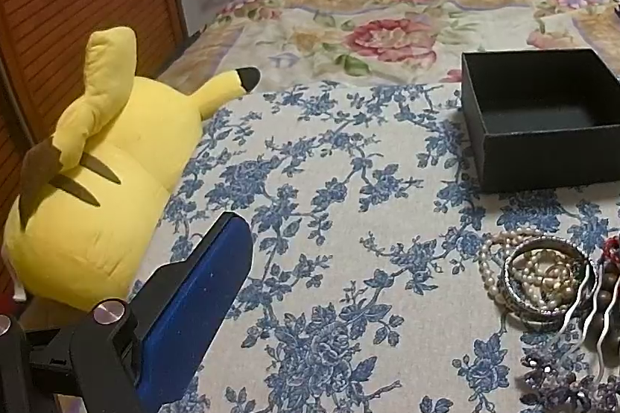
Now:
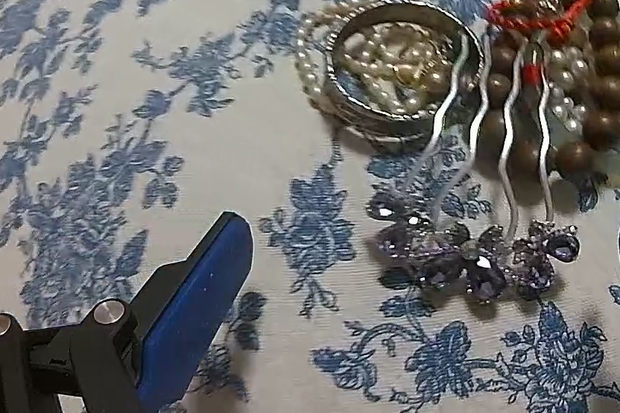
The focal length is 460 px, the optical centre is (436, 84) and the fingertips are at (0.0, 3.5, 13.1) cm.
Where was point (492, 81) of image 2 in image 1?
[600, 295]
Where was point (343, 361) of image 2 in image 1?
out of view
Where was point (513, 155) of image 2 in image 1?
[606, 339]
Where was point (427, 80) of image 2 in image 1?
[562, 291]
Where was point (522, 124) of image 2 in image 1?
[614, 321]
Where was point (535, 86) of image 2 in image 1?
out of view
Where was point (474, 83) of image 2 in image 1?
[590, 295]
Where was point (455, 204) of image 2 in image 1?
[569, 363]
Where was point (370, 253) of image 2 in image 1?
[517, 385]
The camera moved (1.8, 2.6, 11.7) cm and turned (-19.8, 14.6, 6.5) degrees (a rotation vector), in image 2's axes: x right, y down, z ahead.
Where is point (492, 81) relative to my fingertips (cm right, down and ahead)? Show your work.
Match in image 1: (600, 295)
Lens distortion: too large to triangulate
Depth by eye ~ 16.2 cm
Right of the camera = (x - centre x) * depth / focal length = (492 - 436) * 16.2 / 460 = 2.0 cm
Down from the camera = (y - centre y) * depth / focal length = (81 - 84) * 16.2 / 460 = -0.1 cm
From the fingertips = (right, down, depth) - fingertips = (2.0, -0.1, 16.2) - (0.0, 3.5, 13.1) = (2.0, -3.6, 3.1) cm
Between the fingers? no
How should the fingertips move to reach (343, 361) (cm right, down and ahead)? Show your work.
Match in image 1: out of view, so can't triangulate
Depth by eye ~ 11.1 cm
Right of the camera ~ -2.6 cm
Down from the camera ~ 7.8 cm
From the fingertips = (right, down, depth) - fingertips = (-2.6, 7.8, 11.1) - (0.0, 3.5, 13.1) = (-2.6, 4.3, -2.0) cm
Between the fingers? no
